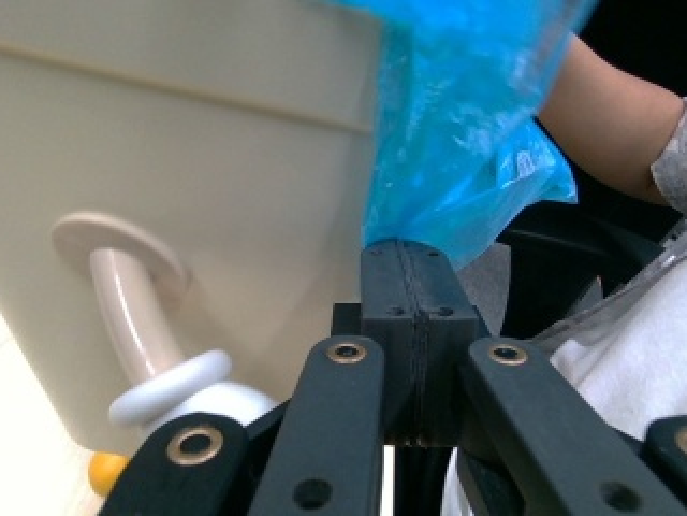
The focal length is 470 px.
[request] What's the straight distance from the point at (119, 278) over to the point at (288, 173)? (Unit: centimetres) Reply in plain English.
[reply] 5.3 cm or so.
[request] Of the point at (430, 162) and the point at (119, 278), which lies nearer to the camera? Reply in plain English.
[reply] The point at (430, 162) is the nearer one.
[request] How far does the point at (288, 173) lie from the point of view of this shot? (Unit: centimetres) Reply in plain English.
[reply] The point at (288, 173) sits about 10.7 cm away.
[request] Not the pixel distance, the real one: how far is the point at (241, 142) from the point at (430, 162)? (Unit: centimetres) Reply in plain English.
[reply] ~4.1 cm
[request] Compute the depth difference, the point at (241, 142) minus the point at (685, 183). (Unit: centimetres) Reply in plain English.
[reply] My estimate is -29.9 cm.
